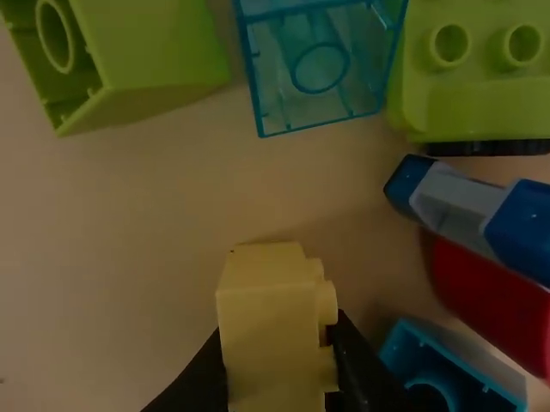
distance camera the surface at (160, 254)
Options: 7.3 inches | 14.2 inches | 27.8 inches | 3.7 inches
3.7 inches

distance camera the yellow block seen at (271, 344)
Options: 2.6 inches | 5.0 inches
2.6 inches

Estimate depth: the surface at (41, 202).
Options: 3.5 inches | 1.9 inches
3.5 inches

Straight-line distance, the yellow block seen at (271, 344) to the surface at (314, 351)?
0.3 inches

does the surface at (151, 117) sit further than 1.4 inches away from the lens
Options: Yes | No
Yes

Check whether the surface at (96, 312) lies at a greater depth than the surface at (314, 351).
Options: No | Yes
Yes

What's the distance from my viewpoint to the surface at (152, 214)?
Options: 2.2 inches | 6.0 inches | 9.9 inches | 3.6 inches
3.6 inches

